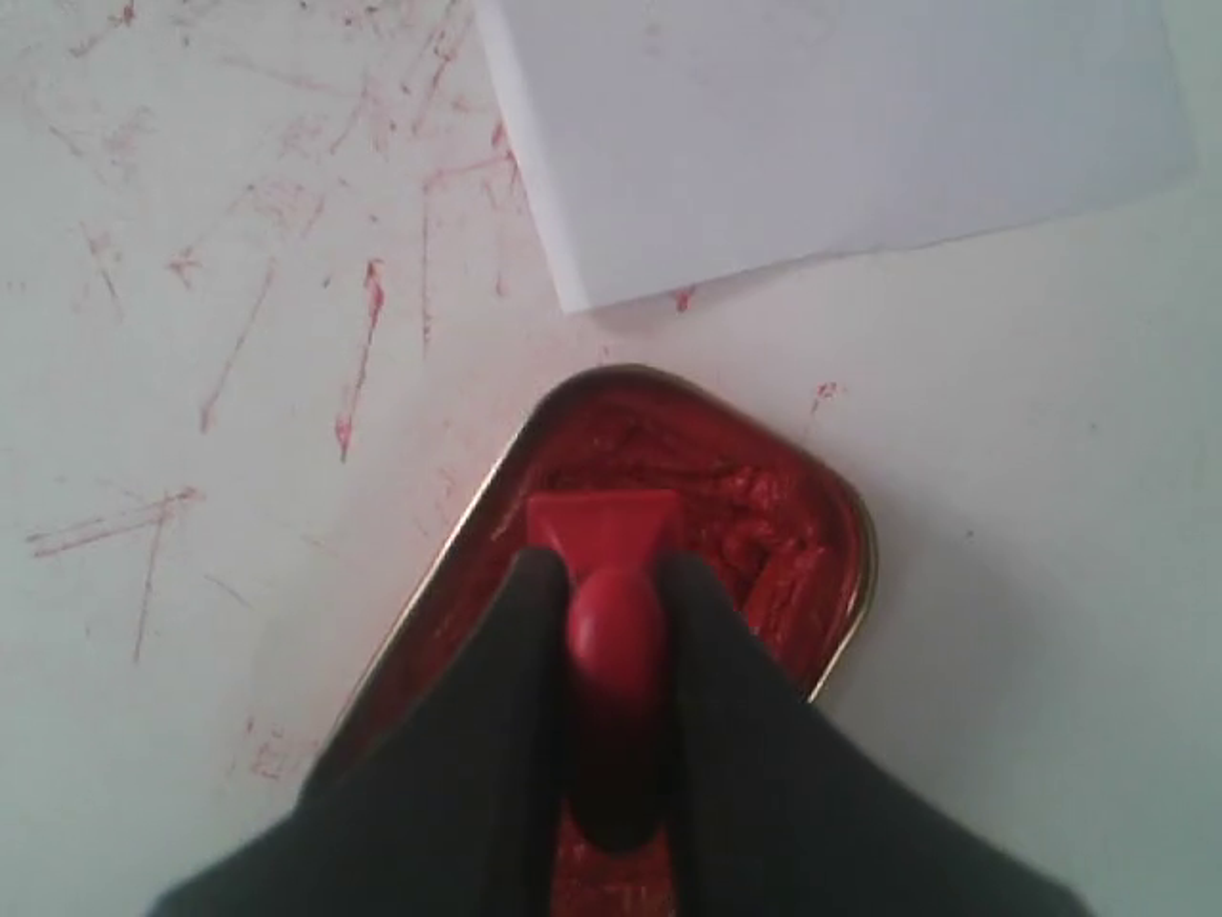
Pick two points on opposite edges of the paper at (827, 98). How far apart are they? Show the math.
Physical span ~ 16.3 cm
Edge pixels: (519, 157), (1164, 34)
Span in pixels = sqrt((1164 - 519)**2 + (157 - 34)**2) = 657 px
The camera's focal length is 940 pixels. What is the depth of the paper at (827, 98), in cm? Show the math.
Distance = focal length * physical span / span in pixels = 940 * 16.3 / 657 = 23.3 cm
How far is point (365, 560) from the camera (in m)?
0.22
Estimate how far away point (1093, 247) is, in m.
0.23
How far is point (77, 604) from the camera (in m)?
0.21
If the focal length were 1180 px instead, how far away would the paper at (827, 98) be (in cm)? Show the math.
Distance = focal length * physical span / span in pixels = 1180 * 16.3 / 657 = 29.3 cm
